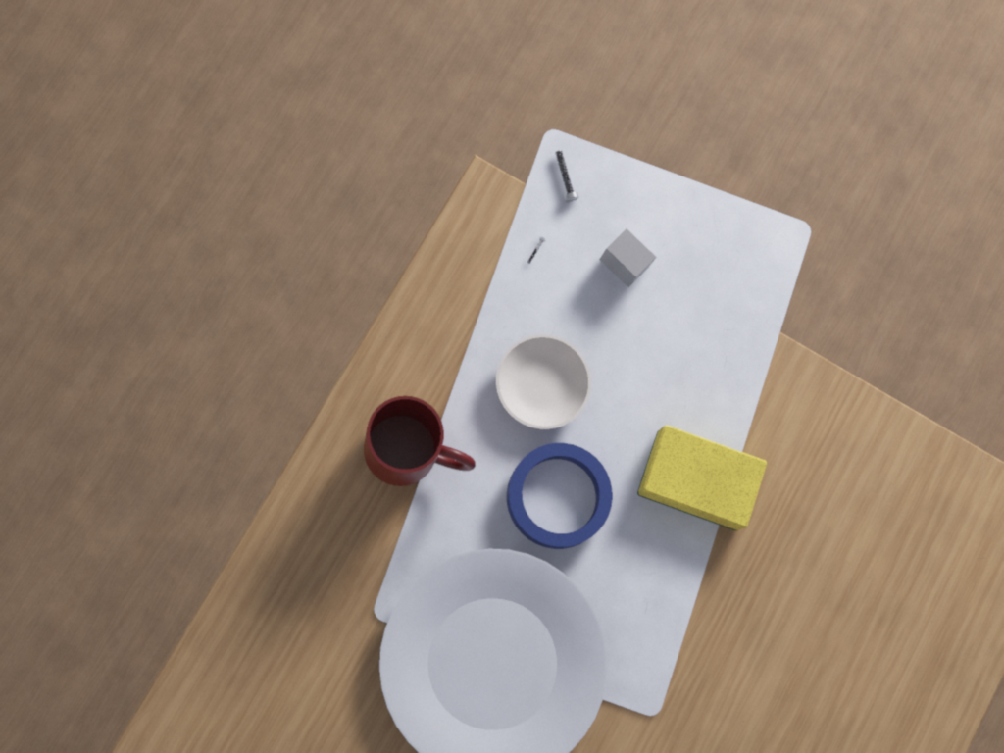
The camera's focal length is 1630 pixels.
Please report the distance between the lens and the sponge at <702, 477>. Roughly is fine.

about 1.6 metres

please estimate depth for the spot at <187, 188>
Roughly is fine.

about 2.5 metres

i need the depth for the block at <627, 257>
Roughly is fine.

about 1.6 metres

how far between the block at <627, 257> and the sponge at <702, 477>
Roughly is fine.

about 0.2 metres

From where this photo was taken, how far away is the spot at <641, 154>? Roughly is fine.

about 2.6 metres

